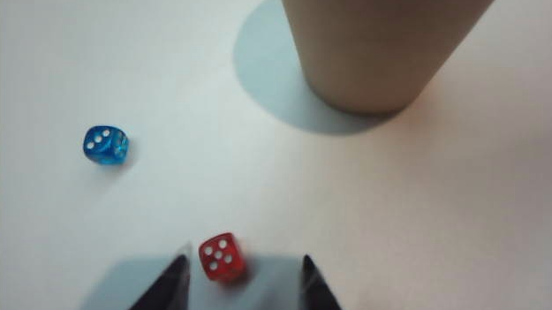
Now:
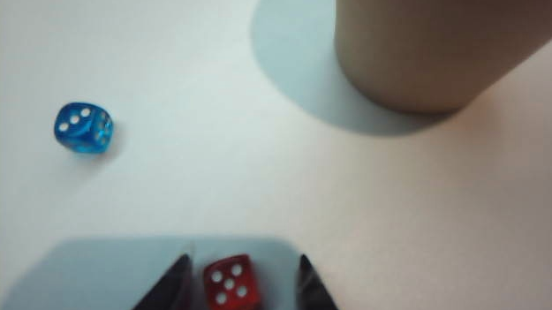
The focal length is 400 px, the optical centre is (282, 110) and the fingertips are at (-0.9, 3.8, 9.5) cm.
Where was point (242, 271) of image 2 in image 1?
[227, 244]
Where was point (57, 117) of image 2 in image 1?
[85, 138]
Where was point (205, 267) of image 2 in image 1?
[199, 246]
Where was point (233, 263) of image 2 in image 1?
[220, 239]
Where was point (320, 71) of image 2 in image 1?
[291, 86]
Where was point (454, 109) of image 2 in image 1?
[398, 109]
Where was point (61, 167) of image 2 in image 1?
[89, 177]
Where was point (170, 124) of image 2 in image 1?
[172, 138]
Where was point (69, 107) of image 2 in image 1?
[93, 130]
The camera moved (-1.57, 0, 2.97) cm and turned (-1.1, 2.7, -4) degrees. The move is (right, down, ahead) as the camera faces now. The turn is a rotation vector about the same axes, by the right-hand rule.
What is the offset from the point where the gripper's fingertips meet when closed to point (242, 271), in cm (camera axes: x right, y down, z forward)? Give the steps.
Same point in image 1: (227, 244)
Lens distortion: small
Corrected for the turn = (227, 244) rotated by (1.1, -2.7, 4) degrees = (199, 232)
Disparity in x = 199 − 242 = -43 px
Pixels from centre = 199 − 282 = -83 px
Depth = (focal length × move right − pixels from centre × move ahead) / disparity = (400 × (-1.57) − (-83) × 2.97) / (-43) = (-628 − (-246.51)) / (-43) = -381.49 / (-43) = 8.9 cm
Right of the camera = (x − centre x) × depth / focal length = (242 − 282) × 8.9 / 400 = -0.9 cm
Down from the camera = (y − centre y) × depth / focal length = (271 − 110) × 8.9 / 400 = 3.6 cm
Offset = (right, down, depth) − fingertips = (-0.9, 3.6, 8.9) − (-0.9, 3.8, 9.5) = (0.0, -0.2, -0.6) cm
Would closing now pinch that exact spot? yes
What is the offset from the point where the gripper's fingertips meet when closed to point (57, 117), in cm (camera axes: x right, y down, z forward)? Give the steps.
Same point in image 1: (85, 138)
Lens distortion: small
Corrected for the turn = (85, 138) rotated by (1.1, -2.7, 4) degrees = (60, 116)
Disparity in x = 60 − 57 = 3 px, too small to triangulate
Depth by eye ≈ 11.2 cm
Right of the camera = (x − centre x) × depth / focal length = (57 − 282) × 11.2 / 400 = -6.3 cm
Down from the camera = (y − centre y) × depth / focal length = (117 − 110) × 11.2 / 400 = 0.2 cm
Offset = (right, down, depth) − fingertips = (-6.3, 0.2, 11.2) − (-0.9, 3.8, 9.5) = (-5.4, -3.6, 1.7) cm
Would closing now pinch that exact spot? no
